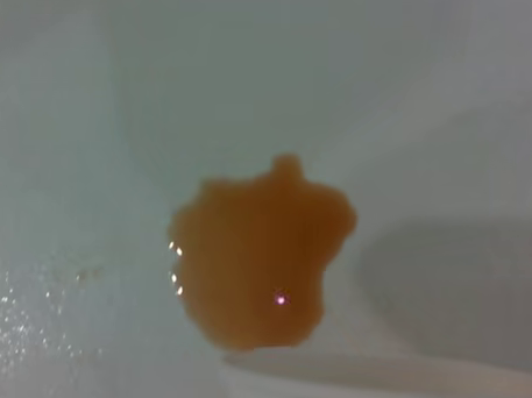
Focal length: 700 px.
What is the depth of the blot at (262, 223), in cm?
20.8
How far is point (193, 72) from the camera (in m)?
0.213
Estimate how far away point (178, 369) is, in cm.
20.3
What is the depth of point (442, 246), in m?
0.208
